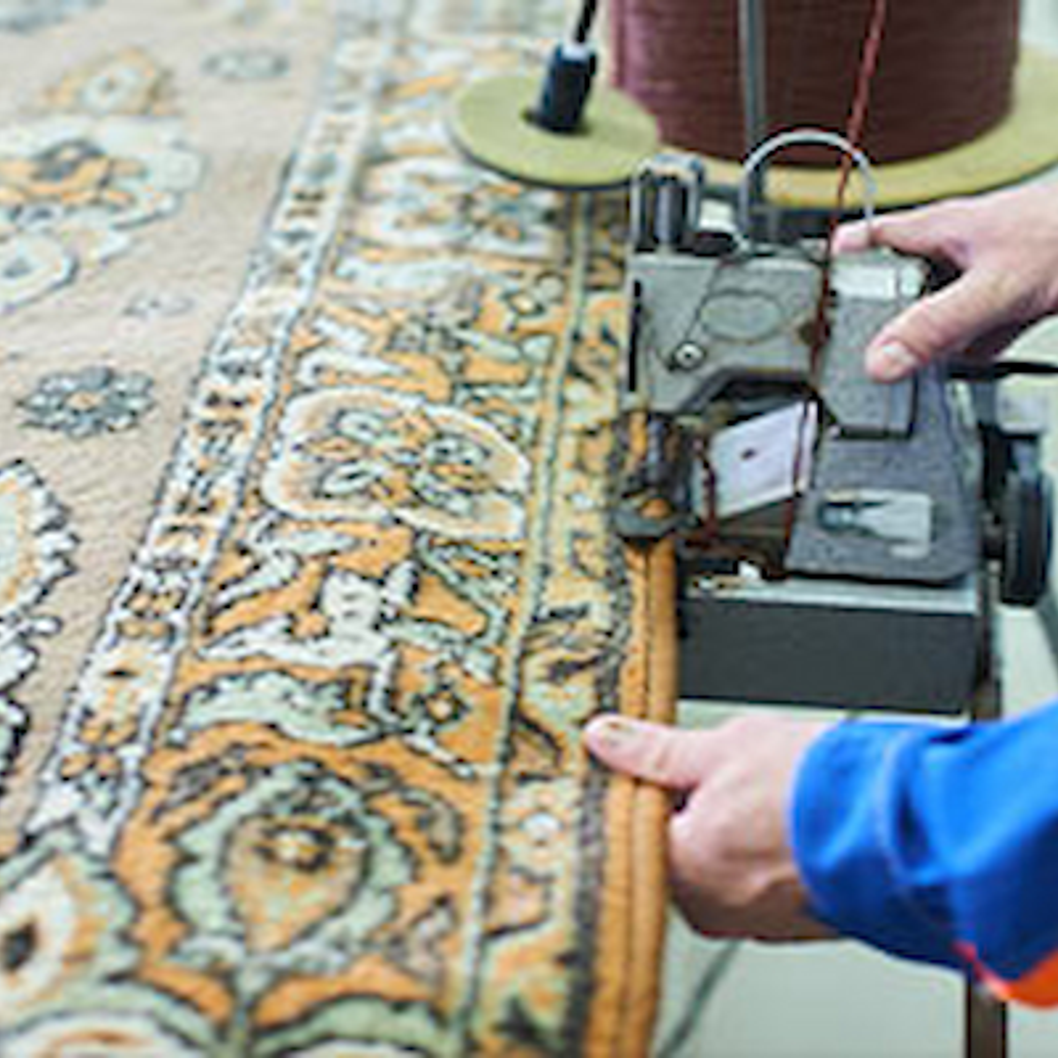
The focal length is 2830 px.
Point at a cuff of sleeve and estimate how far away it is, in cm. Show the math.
Pixel: (863, 839)
Endpoints: (837, 728), (892, 953)
Apparent size = √((892 − 837)² + (953 − 728)²) = 232 px
Actual size ≈ 9.6 cm
Distance = focal length × actual size ÷ apparent size = 2830 × 9.6 ÷ 232 = 117.1 cm
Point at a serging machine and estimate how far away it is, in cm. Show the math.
Pixel: (815, 461)
Endpoints: (667, 160), (937, 710)
Apparent size = √((937 − 667)² + (710 − 160)²) = 613 px
Actual size ≈ 30.3 cm
Distance = focal length × actual size ÷ apparent size = 2830 × 30.3 ÷ 613 = 139.9 cm
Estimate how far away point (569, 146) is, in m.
1.736
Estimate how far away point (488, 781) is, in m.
1.296
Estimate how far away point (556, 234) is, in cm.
177.5
